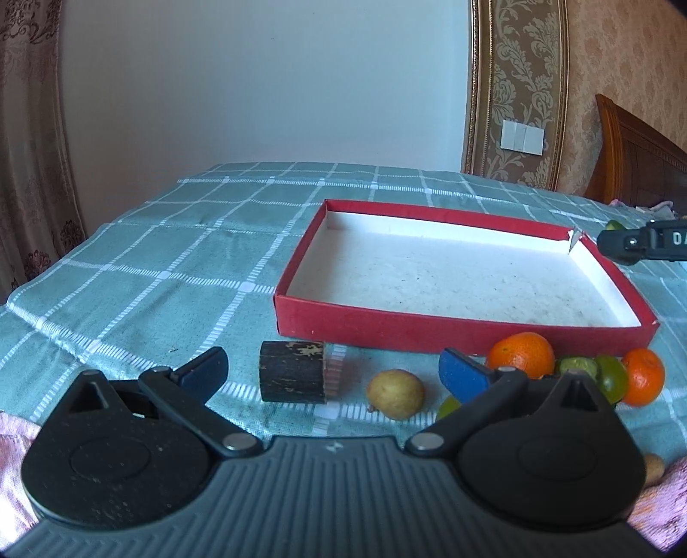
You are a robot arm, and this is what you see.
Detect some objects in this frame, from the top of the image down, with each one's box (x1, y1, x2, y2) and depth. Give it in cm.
- white light switch: [501, 120, 544, 155]; 78.5 cm
- red and white box: [274, 200, 659, 356]; 27.3 cm
- orange fruit: [486, 332, 555, 379]; 14.4 cm
- black wooden block: [259, 341, 326, 403]; 15.1 cm
- green lime: [559, 357, 599, 380]; 13.9 cm
- brown potato: [366, 369, 425, 420]; 14.7 cm

